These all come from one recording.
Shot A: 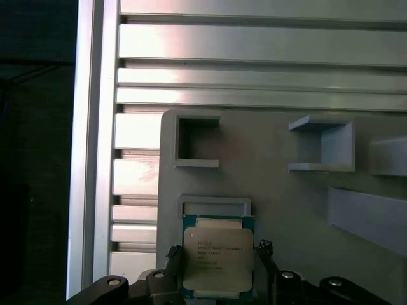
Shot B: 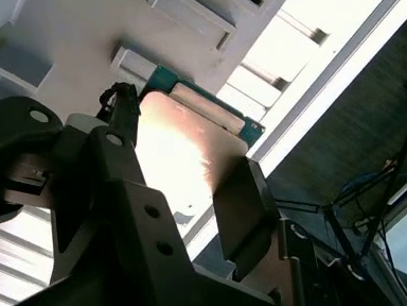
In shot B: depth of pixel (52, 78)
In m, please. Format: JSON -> {"value_m": 0.285}
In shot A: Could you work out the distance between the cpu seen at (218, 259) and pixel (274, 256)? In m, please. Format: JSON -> {"value_m": 0.078}
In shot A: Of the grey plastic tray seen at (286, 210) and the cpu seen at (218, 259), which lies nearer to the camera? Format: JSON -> {"value": "cpu"}
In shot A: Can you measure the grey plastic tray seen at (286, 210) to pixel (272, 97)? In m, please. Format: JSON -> {"value_m": 0.097}
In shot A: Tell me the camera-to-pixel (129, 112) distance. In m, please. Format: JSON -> {"value_m": 0.222}
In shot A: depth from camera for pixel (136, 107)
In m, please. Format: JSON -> {"value_m": 0.221}
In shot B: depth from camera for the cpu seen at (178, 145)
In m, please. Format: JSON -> {"value_m": 0.150}
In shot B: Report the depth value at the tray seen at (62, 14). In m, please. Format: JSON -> {"value_m": 0.265}
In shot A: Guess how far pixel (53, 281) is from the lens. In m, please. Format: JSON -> {"value_m": 1.041}
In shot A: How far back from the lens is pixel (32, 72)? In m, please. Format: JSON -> {"value_m": 0.975}
